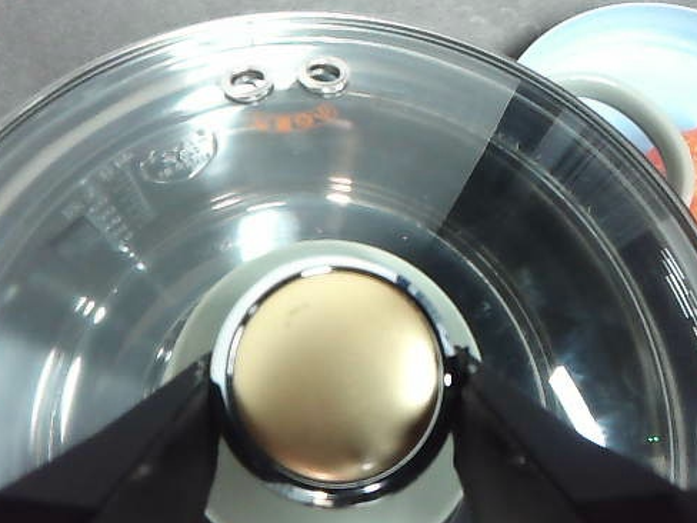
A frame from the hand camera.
Question: From where this photo was taken, how far away is the spot at (374,169), in cm? Roughly is fine. Use a full sentence.
Answer: Seen from the camera, the spot at (374,169) lies at a depth of 23 cm.

Question: Which is closer to where the photo was taken from, the spot at (83,143) or the spot at (686,56)? Use a full sentence.
Answer: In this photo, of the spot at (83,143) and the spot at (686,56), the one closer to the camera is the spot at (83,143).

Question: Need depth of the spot at (360,162) from the camera. [cm] Roughly is fine. Use a full sentence.
Answer: From where the picture was taken, the spot at (360,162) is about 22 cm away.

Question: Q: distance between the spot at (54,466) and the spot at (374,169), in cm? Roughly is fine. Use a full sentence.
Answer: Measured in 3D, the distance from the spot at (54,466) to the spot at (374,169) is 16 cm.

Question: How far away from the viewer does the spot at (577,476) sit, in cm? Roughly is fine. Use a full sentence.
Answer: The distance from the camera to the spot at (577,476) is 8 cm.

Question: Which one is closer up, the spot at (54,466) or the spot at (167,62)? Use a full sentence.
Answer: When the spot at (54,466) and the spot at (167,62) are compared by distance to the camera, the closer is the spot at (54,466).

Question: Could you tell me how far apart the spot at (83,143) and the spot at (577,476) really are, in cm? Roughly is fine. Use a full sentence.
Answer: The spot at (83,143) and the spot at (577,476) sit about 17 cm from each other.

